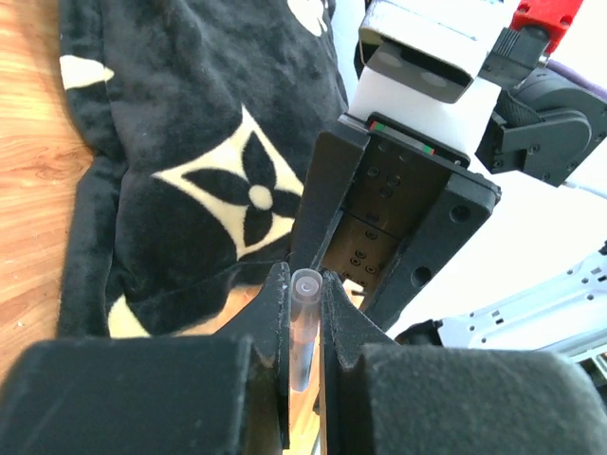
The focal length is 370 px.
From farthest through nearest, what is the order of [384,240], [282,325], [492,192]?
[384,240]
[492,192]
[282,325]

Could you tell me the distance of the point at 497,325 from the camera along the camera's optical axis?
0.40 metres

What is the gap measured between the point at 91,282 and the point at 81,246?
33 millimetres

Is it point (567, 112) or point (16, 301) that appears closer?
point (567, 112)

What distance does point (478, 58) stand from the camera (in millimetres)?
113

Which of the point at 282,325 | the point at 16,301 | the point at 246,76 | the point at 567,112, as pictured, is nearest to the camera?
the point at 282,325

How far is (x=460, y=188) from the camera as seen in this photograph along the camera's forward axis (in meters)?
0.15

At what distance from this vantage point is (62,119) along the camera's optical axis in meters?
0.36

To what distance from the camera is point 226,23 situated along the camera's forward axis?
13.82 inches

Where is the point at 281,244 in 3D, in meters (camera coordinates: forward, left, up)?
(0.369, 0.028, -0.013)

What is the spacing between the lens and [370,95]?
6.30 inches

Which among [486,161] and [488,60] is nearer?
[488,60]

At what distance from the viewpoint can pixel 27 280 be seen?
0.829ft

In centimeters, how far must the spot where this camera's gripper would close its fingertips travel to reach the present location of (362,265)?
6.1

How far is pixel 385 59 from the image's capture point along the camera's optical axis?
0.14m

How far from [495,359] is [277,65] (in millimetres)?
368

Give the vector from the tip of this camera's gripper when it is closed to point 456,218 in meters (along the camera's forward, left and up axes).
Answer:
(0.000, -0.060, 0.024)

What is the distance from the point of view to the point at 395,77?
0.15 metres

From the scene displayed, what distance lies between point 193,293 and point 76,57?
26.1 centimetres

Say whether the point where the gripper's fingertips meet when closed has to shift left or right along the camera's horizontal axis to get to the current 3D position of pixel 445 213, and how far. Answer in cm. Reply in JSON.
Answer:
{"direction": "right", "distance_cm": 5.5}

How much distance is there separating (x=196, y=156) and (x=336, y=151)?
180 mm

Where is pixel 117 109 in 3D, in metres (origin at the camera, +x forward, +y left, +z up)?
(0.348, 0.182, 0.115)

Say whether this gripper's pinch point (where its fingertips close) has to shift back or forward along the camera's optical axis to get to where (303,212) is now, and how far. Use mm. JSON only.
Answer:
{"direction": "forward", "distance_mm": 19}

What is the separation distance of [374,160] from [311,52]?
0.27 m

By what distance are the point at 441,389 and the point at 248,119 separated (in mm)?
317

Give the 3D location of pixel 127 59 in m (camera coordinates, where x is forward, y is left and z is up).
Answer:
(0.351, 0.174, 0.164)

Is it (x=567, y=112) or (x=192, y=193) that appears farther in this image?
(x=192, y=193)
